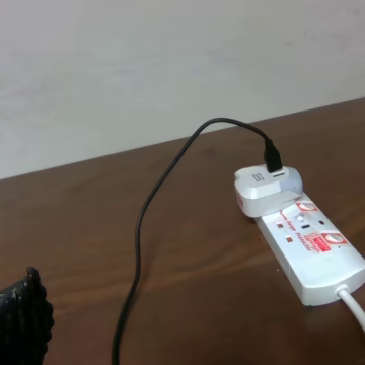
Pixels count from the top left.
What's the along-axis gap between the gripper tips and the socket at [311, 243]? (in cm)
18.1 centimetres
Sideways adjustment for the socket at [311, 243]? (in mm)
right: 100 millimetres
